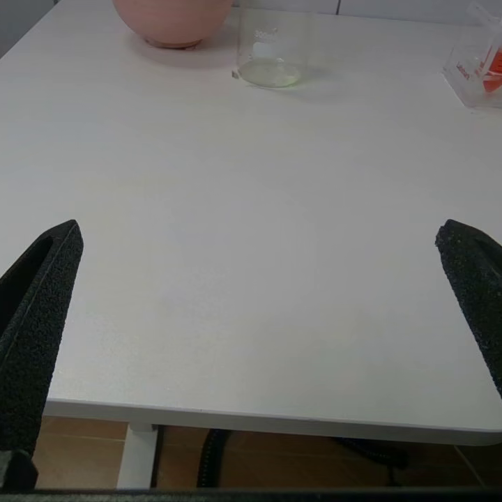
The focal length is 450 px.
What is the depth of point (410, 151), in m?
0.386
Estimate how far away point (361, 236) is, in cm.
30.9
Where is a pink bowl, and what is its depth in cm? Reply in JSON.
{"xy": [173, 23], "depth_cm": 47.6}
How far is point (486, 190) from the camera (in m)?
0.352
